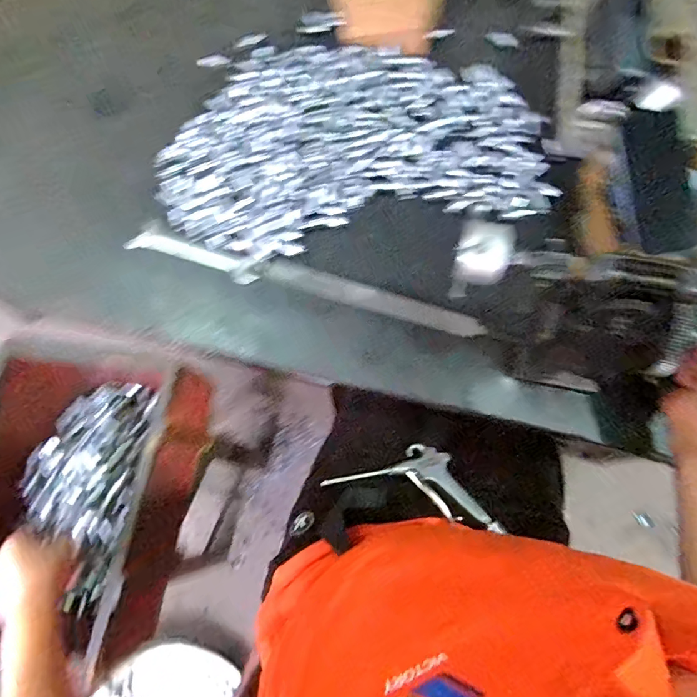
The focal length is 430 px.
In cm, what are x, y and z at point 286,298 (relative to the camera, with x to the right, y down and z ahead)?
(-7.3, -5.9, 51.2)

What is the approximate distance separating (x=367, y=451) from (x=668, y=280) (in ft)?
1.284

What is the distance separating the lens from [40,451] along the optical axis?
620mm

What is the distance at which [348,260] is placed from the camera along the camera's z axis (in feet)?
1.711

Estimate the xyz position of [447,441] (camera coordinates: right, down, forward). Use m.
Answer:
(0.134, 0.126, 0.589)

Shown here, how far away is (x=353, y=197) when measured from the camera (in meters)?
0.548

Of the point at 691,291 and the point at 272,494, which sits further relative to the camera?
the point at 272,494

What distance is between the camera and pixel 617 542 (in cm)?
101.2

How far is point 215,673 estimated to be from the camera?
90.4 cm

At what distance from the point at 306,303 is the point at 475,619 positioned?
0.360m

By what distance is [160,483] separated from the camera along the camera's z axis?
0.548 meters

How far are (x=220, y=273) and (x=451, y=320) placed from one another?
27.9 cm

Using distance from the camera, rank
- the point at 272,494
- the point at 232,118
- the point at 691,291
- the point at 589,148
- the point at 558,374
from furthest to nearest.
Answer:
the point at 272,494, the point at 232,118, the point at 589,148, the point at 558,374, the point at 691,291

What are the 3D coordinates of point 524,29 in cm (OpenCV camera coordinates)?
(25.0, -45.4, 61.8)

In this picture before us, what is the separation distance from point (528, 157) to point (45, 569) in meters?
0.710

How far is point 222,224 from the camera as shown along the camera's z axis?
1.761 ft

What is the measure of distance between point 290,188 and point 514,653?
504 millimetres

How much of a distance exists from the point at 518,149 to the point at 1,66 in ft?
2.778

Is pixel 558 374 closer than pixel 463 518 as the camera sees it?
Yes

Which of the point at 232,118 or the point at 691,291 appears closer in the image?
the point at 691,291

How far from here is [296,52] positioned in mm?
619

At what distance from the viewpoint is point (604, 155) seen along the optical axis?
0.510m

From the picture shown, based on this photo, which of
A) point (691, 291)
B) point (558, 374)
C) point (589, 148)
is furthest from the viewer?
point (589, 148)
